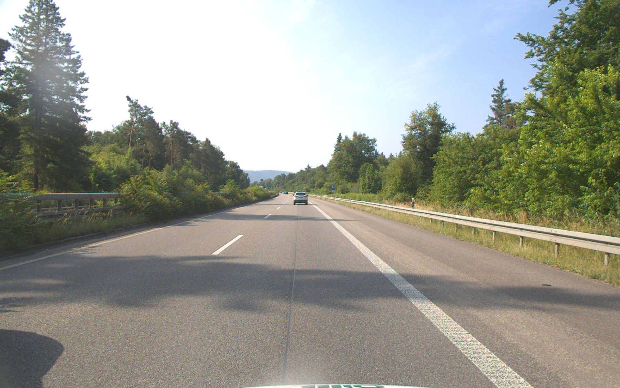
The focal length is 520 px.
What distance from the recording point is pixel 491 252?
1365cm

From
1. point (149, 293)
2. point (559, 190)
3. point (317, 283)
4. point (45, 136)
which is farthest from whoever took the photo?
point (45, 136)

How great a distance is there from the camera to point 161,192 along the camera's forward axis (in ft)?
91.3

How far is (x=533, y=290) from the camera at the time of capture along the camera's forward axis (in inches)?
330

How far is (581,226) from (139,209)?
56.5 ft

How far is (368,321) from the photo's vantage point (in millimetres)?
6198

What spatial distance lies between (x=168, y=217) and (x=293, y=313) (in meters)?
21.4

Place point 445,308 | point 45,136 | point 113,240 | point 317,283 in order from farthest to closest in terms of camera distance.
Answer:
point 45,136 > point 113,240 > point 317,283 > point 445,308

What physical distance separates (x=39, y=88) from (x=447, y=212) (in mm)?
65080

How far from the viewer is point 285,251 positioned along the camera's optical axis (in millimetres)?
13388

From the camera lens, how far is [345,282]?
28.8 feet

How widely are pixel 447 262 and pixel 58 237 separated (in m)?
10.5

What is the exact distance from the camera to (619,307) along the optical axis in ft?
23.6

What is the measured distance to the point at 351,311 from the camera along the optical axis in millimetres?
6741

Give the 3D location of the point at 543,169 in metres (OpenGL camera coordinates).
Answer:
(8.54, 0.76, -19.49)

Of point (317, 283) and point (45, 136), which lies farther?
point (45, 136)

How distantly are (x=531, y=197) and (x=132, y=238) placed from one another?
14155 millimetres

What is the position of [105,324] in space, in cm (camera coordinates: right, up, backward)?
(-237, -144, -590)

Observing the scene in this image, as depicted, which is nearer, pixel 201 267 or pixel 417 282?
pixel 417 282

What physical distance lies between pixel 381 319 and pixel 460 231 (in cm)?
1339

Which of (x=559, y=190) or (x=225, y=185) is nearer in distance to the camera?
(x=559, y=190)

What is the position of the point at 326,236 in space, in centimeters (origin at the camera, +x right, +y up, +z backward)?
(38, -148, -1763)

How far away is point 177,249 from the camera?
13504 millimetres
